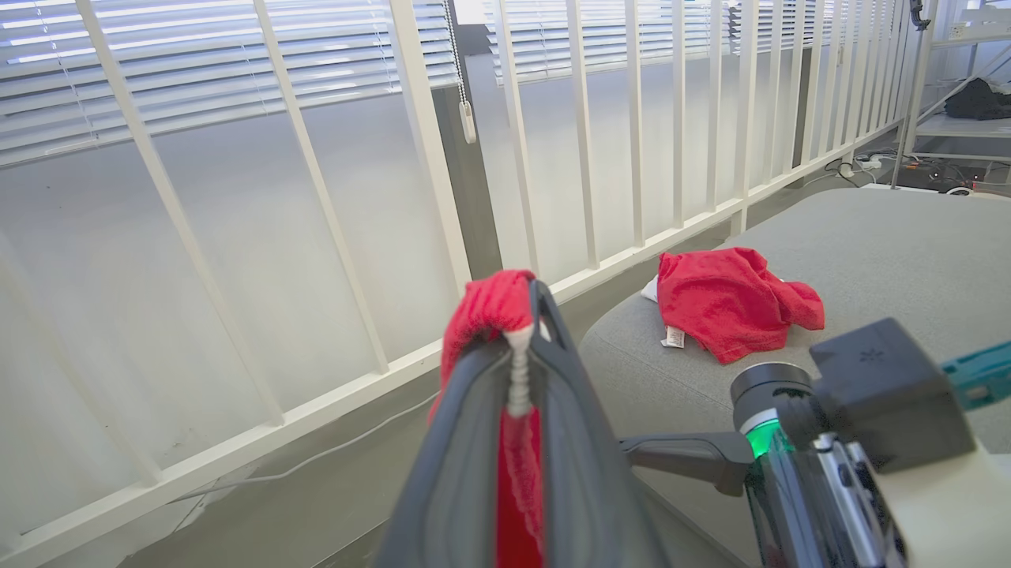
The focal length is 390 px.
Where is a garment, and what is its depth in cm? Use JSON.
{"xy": [728, 302], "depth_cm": 52.1}
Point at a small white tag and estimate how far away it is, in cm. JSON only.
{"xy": [675, 336], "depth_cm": 56.0}
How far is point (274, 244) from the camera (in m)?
0.806
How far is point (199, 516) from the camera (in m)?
0.723
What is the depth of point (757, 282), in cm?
50.0
